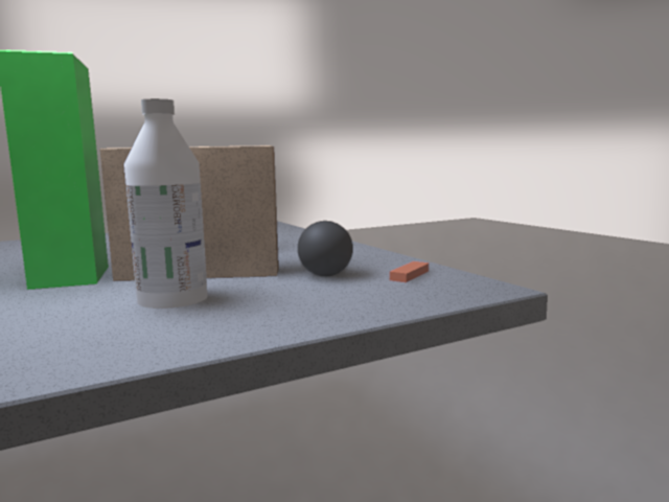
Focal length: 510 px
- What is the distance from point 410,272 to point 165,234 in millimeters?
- 267 mm.
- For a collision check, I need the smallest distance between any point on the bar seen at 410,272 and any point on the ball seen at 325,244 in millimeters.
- 48 mm.
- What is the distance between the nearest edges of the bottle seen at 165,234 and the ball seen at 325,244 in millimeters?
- 111 mm.
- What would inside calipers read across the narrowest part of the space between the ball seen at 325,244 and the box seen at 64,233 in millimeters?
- 231 mm.
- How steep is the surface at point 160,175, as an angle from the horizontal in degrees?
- 90°.
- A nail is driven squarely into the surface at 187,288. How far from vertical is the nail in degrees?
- 89°.
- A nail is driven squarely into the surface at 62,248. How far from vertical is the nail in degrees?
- 90°.
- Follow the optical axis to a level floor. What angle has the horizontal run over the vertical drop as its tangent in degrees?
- 79°.
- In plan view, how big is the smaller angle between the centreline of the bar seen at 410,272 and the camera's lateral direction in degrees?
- 57°.
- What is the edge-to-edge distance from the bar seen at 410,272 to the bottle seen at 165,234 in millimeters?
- 202 mm.
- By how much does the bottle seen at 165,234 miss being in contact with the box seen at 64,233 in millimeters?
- 92 mm.
